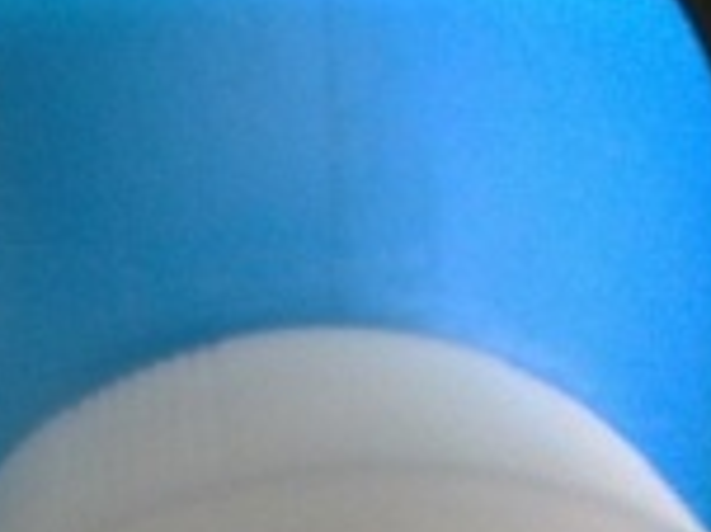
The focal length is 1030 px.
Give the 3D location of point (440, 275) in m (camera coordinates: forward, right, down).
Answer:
(0.078, 0.006, 0.001)

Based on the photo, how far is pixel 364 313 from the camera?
0.08 m

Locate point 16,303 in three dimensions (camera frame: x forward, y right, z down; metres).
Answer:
(0.074, -0.025, 0.003)

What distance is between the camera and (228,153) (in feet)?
0.24

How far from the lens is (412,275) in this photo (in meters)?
0.08

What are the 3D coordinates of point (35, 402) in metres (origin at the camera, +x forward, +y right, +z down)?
(0.074, -0.024, 0.010)

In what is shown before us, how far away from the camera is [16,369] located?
74mm

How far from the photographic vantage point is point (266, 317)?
0.246 feet

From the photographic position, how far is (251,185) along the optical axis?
0.07 metres

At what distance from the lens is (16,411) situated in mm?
74

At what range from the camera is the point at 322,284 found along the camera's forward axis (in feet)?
0.25

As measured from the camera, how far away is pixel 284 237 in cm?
7.5
